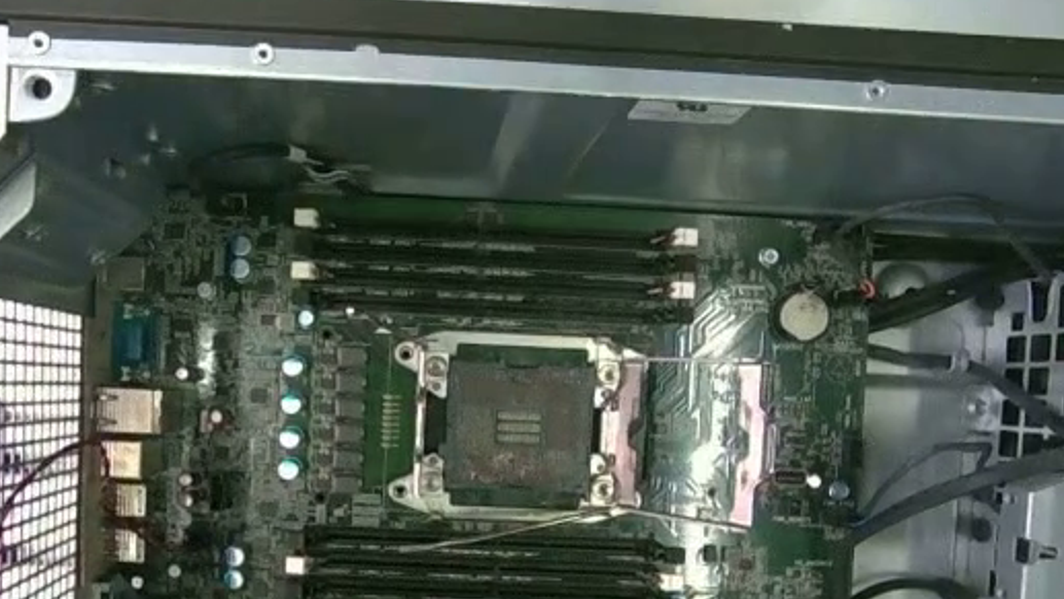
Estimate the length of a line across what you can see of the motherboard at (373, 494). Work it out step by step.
Real size ≈ 29.9 cm
Edge pixels: (112, 488), (849, 506)
Size in pixels = √((849 - 112)² + (506 - 488)²) = 737 px
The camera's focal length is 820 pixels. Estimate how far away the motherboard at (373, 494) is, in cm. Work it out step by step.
Depth = focal length · real size / size in pixels = 820 · 29.9 / 737 = 33.3 cm
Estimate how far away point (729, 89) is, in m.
0.183
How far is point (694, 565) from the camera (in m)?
0.338
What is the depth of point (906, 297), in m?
0.344
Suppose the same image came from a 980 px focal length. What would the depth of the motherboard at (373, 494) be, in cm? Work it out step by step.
Depth = focal length · real size / size in pixels = 980 · 29.9 / 737 = 39.8 cm
